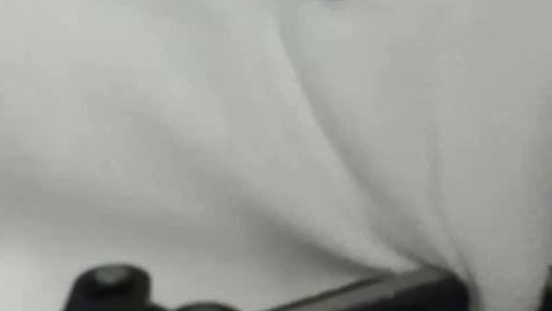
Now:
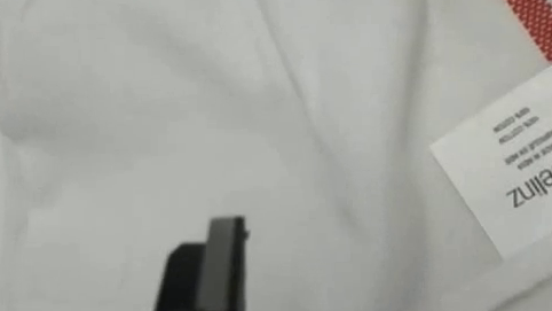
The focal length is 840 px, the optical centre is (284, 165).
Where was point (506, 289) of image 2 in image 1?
out of view
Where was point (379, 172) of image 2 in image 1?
out of view
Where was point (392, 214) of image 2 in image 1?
out of view
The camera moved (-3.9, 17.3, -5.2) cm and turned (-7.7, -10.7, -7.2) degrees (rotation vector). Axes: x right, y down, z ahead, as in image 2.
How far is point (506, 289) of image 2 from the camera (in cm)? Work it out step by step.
In image 1: out of view, so can't triangulate
Depth ≈ 27.7 cm
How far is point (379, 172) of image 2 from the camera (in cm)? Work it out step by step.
In image 1: out of view, so can't triangulate
Depth ≈ 29.2 cm
